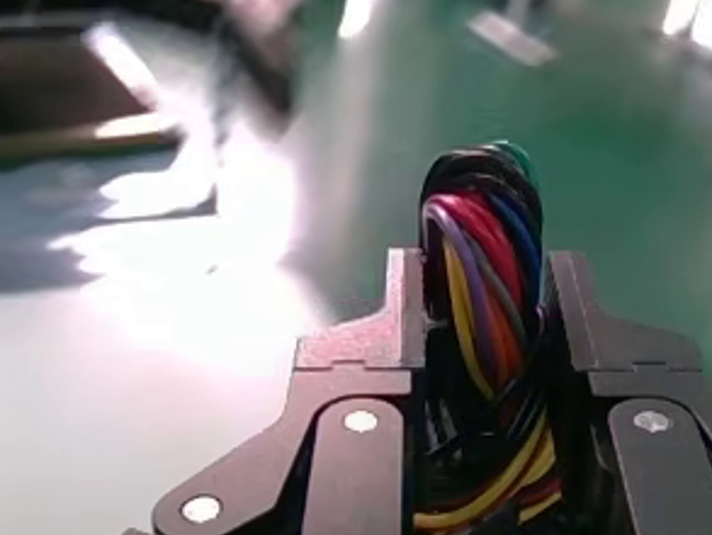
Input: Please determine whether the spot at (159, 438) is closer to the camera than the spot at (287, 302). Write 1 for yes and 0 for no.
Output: 1
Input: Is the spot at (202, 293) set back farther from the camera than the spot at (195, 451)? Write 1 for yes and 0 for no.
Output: 1
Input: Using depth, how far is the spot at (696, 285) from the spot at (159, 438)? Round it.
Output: 177 centimeters
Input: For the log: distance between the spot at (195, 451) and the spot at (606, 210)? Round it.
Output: 193 centimeters
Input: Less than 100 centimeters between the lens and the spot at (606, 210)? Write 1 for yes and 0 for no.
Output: 0
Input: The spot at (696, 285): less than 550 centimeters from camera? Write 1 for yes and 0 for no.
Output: 1
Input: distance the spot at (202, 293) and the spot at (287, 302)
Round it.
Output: 9 centimeters
